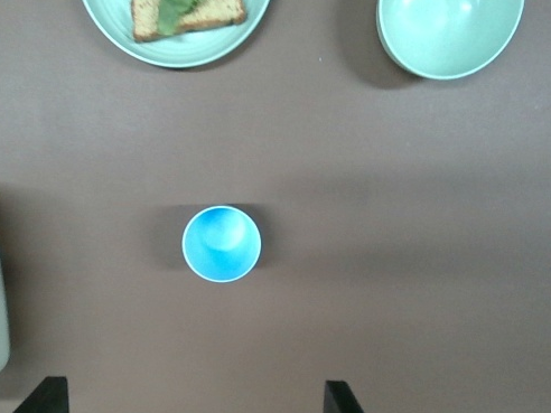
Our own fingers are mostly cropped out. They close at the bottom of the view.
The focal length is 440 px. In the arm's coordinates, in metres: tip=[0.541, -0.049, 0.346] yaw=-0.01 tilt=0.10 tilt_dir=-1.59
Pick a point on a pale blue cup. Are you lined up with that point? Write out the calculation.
Pale blue cup: at (222, 237)
Spot straight below the gripper: (215, 236)
Error right in the image ≈ 0.008 m
Error up in the image ≈ -0.001 m
Image right, in the arm's axes = (cos(yaw), sin(yaw)) = (cos(-0.01), sin(-0.01)) = (1.000, -0.010)
Image up, in the arm's axes = (-sin(yaw), cos(yaw)) = (0.010, 1.000)
Move = error right × image right + error up × image up = 0.008 × (1.000, -0.010) + (-0.001) × (0.010, 1.000) = (0.008, -0.001) m
Goal = tip + move = (0.541, -0.049) + (0.008, -0.001) = (0.549, -0.050) m
Distance to move = √(0.008² + (-0.001)²) = 0.008 m
Lined up (within 0.02 m)? 0.008 < 0.02, so yes
